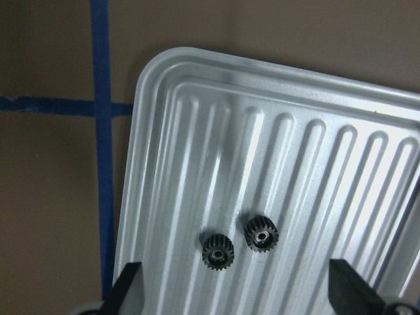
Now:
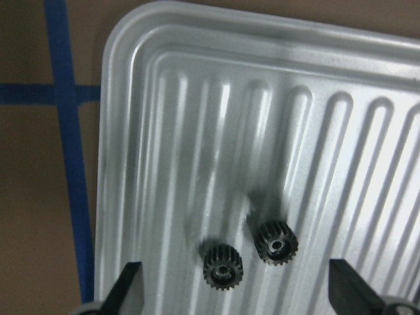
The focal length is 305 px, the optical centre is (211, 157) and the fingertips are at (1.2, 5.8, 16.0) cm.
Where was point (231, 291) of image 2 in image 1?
[223, 272]
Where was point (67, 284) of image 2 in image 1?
[91, 260]
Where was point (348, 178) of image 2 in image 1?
[321, 186]
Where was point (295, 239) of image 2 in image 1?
[276, 232]
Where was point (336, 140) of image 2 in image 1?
[312, 156]
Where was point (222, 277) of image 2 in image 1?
[217, 259]
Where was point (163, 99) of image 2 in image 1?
[178, 117]
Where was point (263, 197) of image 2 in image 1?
[253, 197]
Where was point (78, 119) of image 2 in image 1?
[111, 128]
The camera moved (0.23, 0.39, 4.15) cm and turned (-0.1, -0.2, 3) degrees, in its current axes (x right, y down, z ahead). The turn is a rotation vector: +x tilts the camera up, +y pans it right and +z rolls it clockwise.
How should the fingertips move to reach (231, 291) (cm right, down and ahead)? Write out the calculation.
Match in image 1: (223, 272)
Lens distortion: small
With the camera's turn undone = (223, 272) rotated by (0.1, 0.2, -3) degrees = (230, 271)
Disparity in y = 271 - 291 = -20 px
Pixels from centre = 271 - 157 = 114 px
Depth = (focal length * move down - pixels from centre * move ahead) / disparity = (305 * 0.39 - 114 * 4.15) / (-20) = (118.95 - 473.1) / (-20) = -354.15 / (-20) = 17.7 cm
Right of the camera = (x - centre x) * depth / focal length = (231 - 211) * 17.7 / 305 = 1.2 cm
Down from the camera = (y - centre y) * depth / focal length = (291 - 157) * 17.7 / 305 = 7.8 cm
Offset = (right, down, depth) - fingertips = (1.2, 7.8, 17.7) - (1.2, 5.8, 16.0) = (0.0, 2.0, 1.7) cm
Would the fingertips close on that exact spot? no
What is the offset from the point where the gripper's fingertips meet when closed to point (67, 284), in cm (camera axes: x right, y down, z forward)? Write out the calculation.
Match in image 1: (91, 260)
Lens distortion: small
With the camera's turn undone = (91, 260) rotated by (0.1, 0.2, -3) degrees = (98, 265)
Disparity in x = 98 - 67 = 31 px
Pixels from centre = 98 - 211 = -113 px
Depth = (focal length * move right - pixels from centre * move ahead) / disparity = (305 * 0.23 - (-113) * 4.15) / 31 = (70.15 - (-468.95)) / 31 = 539.1 / 31 = 17.4 cm
Right of the camera = (x - centre x) * depth / focal length = (67 - 211) * 17.4 / 305 = -8.2 cm
Down from the camera = (y - centre y) * depth / focal length = (284 - 157) * 17.4 / 305 = 7.2 cm
Offset = (right, down, depth) - fingertips = (-8.2, 7.2, 17.4) - (1.2, 5.8, 16.0) = (-9.4, 1.4, 1.4) cm
Would the fingertips close on that exact spot? no
